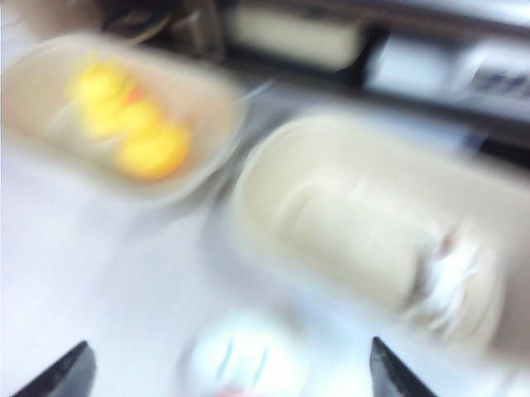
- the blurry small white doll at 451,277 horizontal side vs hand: right
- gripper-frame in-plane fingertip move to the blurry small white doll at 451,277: 11.5 cm to the right, then 7.7 cm down
